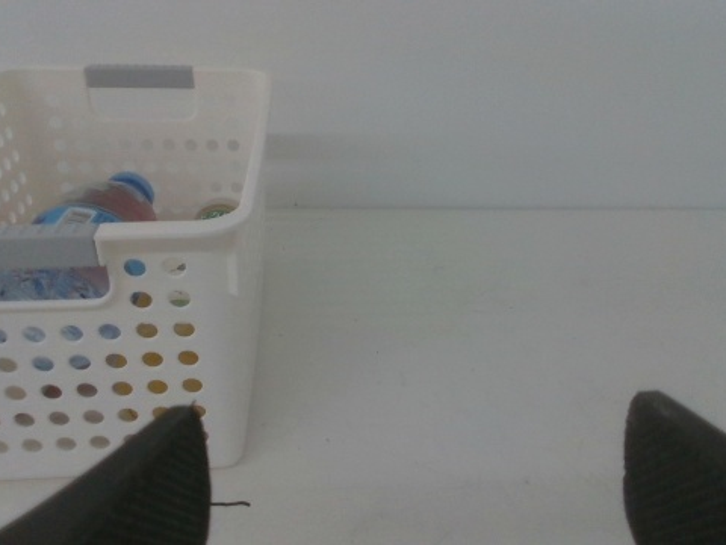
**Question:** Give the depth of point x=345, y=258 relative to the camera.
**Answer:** about 55.6 centimetres

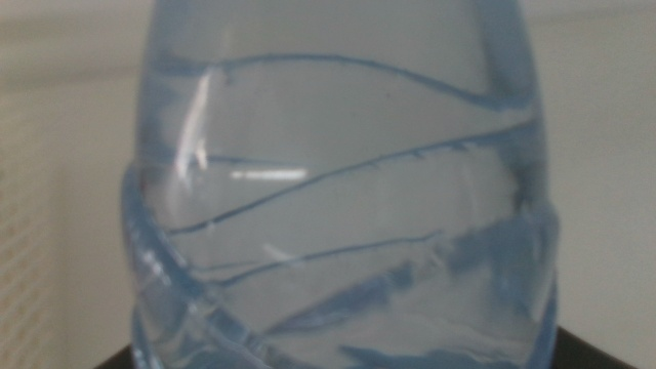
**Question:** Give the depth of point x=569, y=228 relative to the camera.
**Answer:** about 36.3 centimetres

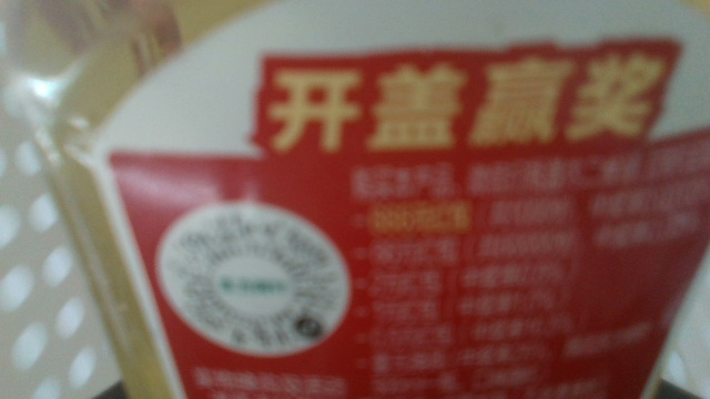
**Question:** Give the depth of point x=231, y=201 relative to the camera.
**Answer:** about 5.6 centimetres

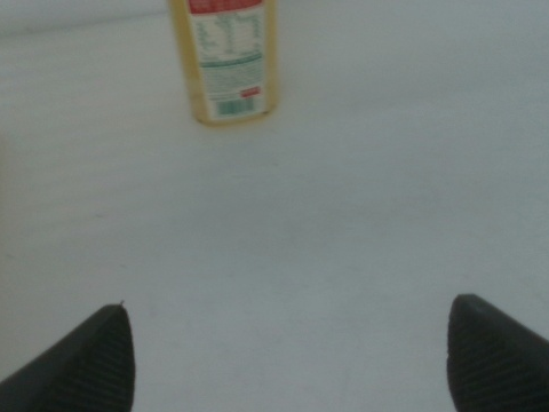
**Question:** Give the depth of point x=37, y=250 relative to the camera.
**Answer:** about 30.0 centimetres

